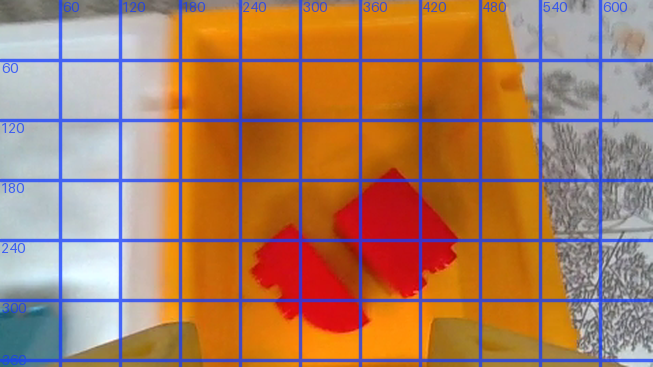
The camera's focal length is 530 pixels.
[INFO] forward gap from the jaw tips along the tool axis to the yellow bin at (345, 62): 13 cm
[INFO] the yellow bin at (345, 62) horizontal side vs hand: right
